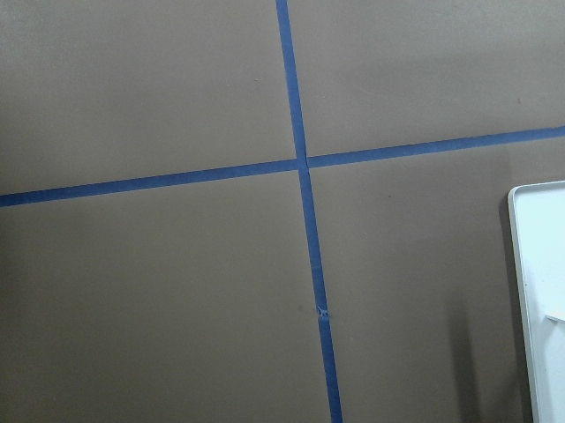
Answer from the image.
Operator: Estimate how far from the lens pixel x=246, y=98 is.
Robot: Approximately 367 millimetres.
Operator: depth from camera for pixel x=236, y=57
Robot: I'd estimate 367 millimetres.
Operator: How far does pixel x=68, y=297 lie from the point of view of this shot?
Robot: Approximately 355 millimetres.
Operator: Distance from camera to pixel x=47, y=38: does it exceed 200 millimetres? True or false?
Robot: True
